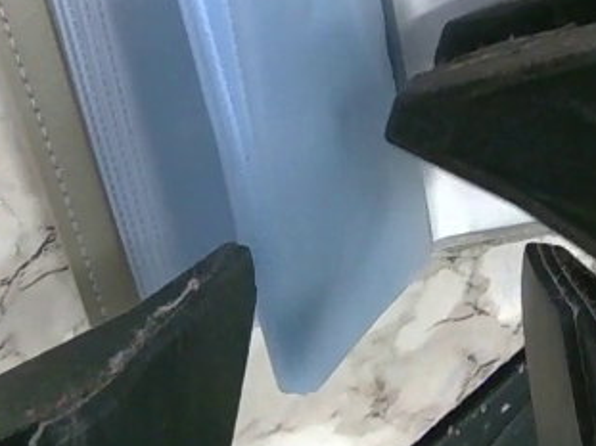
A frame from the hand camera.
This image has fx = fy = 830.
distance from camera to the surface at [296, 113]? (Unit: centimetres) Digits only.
15.6
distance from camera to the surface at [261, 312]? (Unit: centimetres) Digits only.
16.1
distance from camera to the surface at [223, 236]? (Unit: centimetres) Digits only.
17.2
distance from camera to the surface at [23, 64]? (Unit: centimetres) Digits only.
16.9
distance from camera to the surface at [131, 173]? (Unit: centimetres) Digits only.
17.3
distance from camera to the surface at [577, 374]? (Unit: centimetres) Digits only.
9.6
